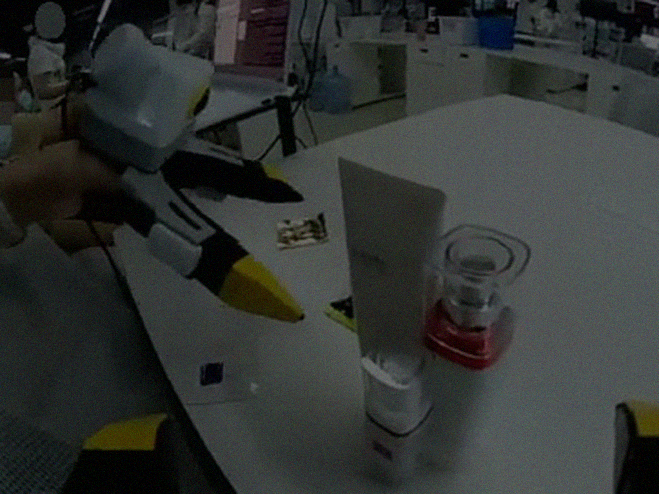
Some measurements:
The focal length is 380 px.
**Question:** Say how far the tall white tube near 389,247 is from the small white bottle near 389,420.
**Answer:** 3 inches.

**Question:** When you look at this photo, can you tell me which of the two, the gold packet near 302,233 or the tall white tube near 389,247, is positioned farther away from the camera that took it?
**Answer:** The gold packet.

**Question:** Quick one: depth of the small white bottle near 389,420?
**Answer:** 6 inches.

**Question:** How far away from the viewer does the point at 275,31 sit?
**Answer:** 24 inches.

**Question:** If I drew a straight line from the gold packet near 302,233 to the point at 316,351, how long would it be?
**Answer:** 8 inches.

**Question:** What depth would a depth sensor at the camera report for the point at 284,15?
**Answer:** 22 inches.

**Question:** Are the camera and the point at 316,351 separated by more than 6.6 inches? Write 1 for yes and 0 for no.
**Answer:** 1

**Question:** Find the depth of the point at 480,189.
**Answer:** 21 inches.

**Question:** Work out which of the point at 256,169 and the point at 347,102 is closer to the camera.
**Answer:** The point at 256,169.

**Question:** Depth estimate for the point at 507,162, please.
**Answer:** 24 inches.

